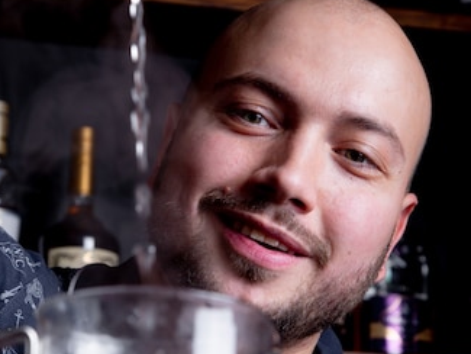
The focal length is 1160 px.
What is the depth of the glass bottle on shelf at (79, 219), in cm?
188.9
